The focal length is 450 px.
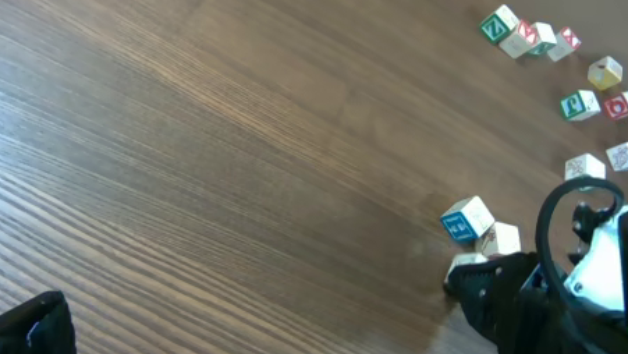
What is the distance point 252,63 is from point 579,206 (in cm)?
28.8

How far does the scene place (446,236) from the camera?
43.2cm

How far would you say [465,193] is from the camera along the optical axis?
46.2 centimetres

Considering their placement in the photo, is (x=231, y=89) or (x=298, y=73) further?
(x=298, y=73)

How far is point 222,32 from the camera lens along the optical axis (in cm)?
39.8

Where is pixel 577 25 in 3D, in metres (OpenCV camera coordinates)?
(0.365, -0.210, 0.631)

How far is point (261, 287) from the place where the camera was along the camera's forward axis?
0.34 m

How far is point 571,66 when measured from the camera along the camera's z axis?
64.0 centimetres

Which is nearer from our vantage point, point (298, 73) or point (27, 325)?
point (27, 325)

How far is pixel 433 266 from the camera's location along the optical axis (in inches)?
16.27

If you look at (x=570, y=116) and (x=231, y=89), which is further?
(x=570, y=116)

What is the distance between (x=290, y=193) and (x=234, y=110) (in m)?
0.08

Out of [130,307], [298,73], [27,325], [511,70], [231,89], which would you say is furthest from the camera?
[511,70]

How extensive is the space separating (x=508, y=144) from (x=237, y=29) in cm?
32.7

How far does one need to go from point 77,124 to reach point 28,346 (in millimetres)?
273

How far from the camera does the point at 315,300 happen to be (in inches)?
13.90

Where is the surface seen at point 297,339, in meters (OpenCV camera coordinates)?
(-0.013, 0.118, 0.336)

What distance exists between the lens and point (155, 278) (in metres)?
0.31

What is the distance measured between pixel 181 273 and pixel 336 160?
16.5 centimetres

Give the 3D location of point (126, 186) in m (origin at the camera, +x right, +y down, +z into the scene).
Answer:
(-0.134, 0.006, 0.317)

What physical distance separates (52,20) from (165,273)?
0.697 feet

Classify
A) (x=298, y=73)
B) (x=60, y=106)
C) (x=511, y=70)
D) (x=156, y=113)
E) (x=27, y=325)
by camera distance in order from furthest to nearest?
(x=511, y=70) → (x=298, y=73) → (x=156, y=113) → (x=60, y=106) → (x=27, y=325)

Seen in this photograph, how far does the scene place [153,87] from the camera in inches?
13.82
